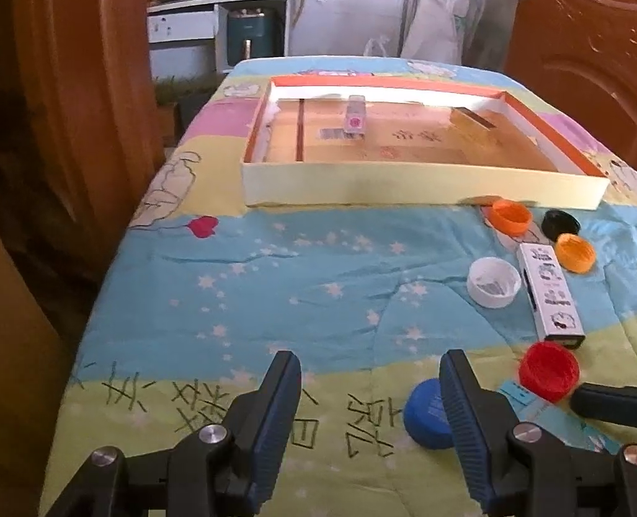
Q1. The spot at (386, 372) closer than the spot at (503, 199)?
A: No B: Yes
A1. B

Q2. Estimate the distance between the camera and the spot at (383, 110).
A: 406 mm B: 656 mm
A2. A

Q3. Does the gap between the lens and the spot at (520, 431) exceed 48 mm?
A: Yes B: No
A3. A

Q4. The spot at (402, 335) — depth?
A: 294 mm B: 70 mm C: 182 mm D: 113 mm
A4. C

Q5. Estimate how far from the lens the spot at (200, 26) is.
A: 2475 mm B: 1415 mm C: 809 mm D: 4330 mm
A5. B

Q6. What is the distance between the camera and the spot at (418, 260)?
A: 679 mm B: 224 mm C: 389 mm D: 1183 mm
A6. B

